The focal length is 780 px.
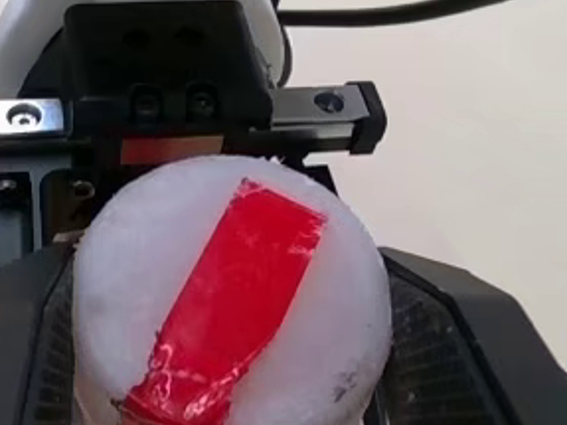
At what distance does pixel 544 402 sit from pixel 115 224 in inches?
1.84

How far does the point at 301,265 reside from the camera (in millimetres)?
86

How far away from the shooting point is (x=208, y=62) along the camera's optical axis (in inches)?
5.40

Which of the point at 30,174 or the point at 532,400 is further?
the point at 30,174

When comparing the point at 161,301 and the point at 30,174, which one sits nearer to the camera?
the point at 161,301

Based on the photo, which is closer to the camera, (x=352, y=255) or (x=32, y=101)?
(x=352, y=255)

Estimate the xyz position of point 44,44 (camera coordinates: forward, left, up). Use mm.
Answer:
(149, 47, 34)

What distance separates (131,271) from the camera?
0.276 feet

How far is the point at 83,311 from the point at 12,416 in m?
0.022

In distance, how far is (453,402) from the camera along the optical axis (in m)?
0.075

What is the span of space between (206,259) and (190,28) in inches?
2.70

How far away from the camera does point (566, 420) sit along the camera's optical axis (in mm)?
69

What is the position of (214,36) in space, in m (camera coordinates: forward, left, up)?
(0.141, 0.013, 0.032)

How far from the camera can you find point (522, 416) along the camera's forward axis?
68mm

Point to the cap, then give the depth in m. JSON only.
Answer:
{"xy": [228, 317], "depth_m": 0.082}

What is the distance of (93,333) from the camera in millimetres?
81

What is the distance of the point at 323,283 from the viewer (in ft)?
0.286
